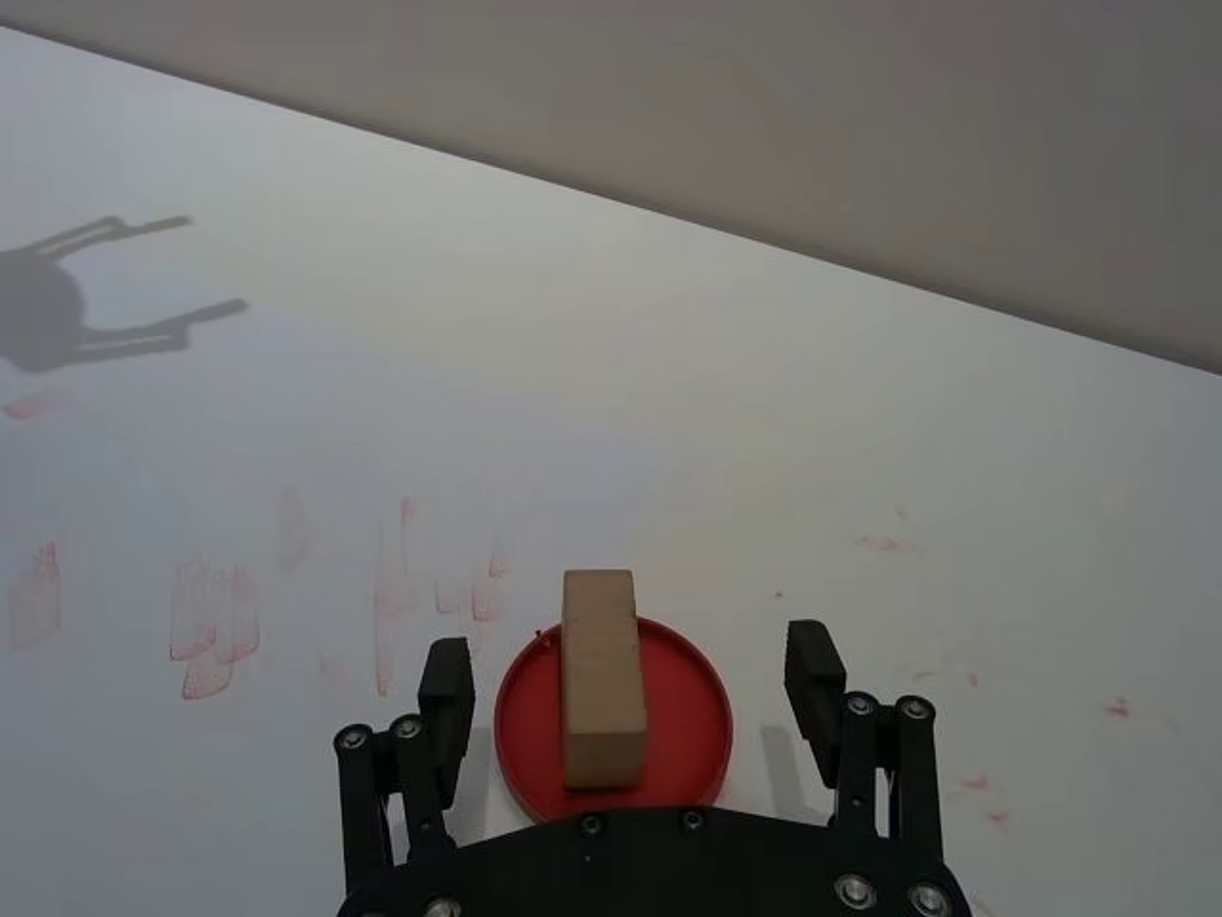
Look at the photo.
Measured end to end, the stamp located at <602, 673> is approximately 5.4 cm.
The true width of the stamp located at <602, 673> is 1.9 cm.
